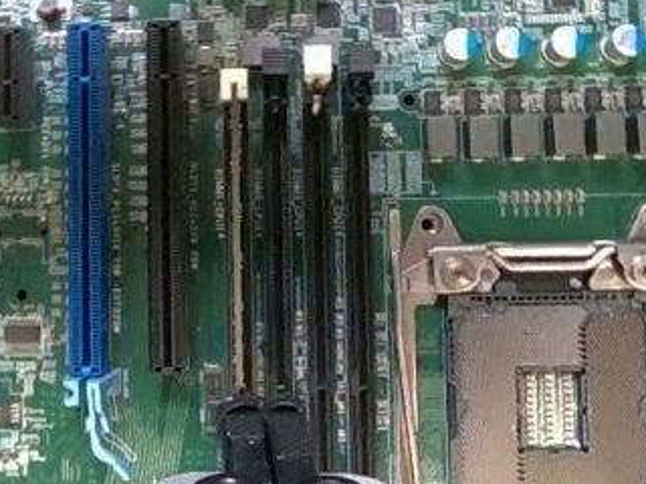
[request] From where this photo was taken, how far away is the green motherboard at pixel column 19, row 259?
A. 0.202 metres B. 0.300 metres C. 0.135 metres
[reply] A
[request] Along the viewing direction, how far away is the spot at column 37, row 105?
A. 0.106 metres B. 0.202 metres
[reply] B
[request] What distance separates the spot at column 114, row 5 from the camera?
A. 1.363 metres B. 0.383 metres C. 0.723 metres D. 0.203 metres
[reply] D
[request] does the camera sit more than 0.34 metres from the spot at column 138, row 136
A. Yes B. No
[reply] B
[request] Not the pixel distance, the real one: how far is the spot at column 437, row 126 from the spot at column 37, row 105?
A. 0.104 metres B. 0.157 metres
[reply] A
